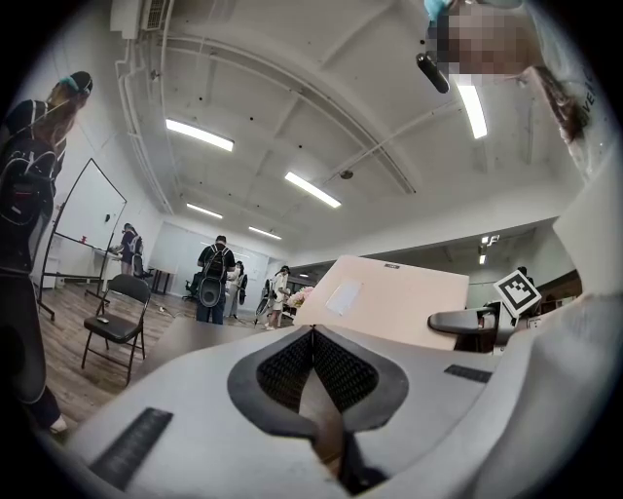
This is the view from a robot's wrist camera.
Operator: Find which of the folder seen at 388,297 and the spot at pixel 409,165 lies farther from the camera.
Robot: spot at pixel 409,165
Operator: Find which of the spot at pixel 364,220 and the spot at pixel 310,146 lies farther from the camera.
Robot: spot at pixel 364,220
Operator: Find which of the spot at pixel 180,191 and the spot at pixel 316,310 lies farther from the camera.
Robot: spot at pixel 180,191
Operator: Find which of the spot at pixel 229,218 and the spot at pixel 377,171 lies farther from the camera.
Robot: spot at pixel 229,218
Operator: What's the straight distance from the spot at pixel 364,220 over to the spot at pixel 310,146? Report lengths in cm.
Robot: 237
Operator: Give the 3D distance separating the spot at pixel 180,191 and the folder seen at 388,297. Report lengths in cm.
Robot: 680
